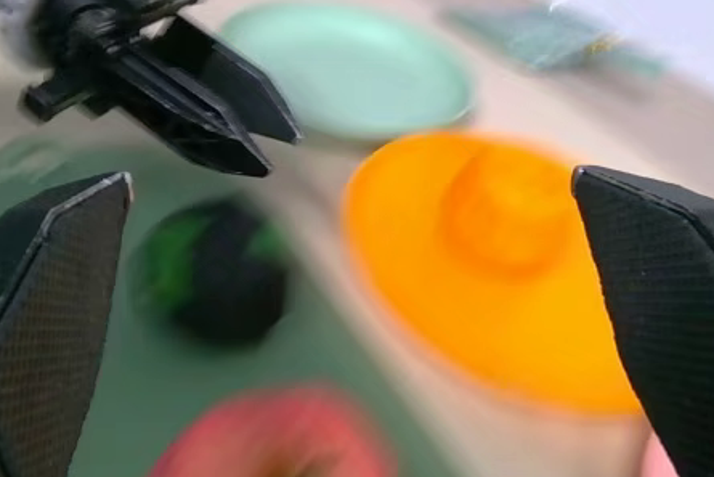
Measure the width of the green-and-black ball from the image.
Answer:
6.2 cm
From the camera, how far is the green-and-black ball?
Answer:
23.3 cm
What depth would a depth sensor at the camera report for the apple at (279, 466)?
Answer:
16.1 cm
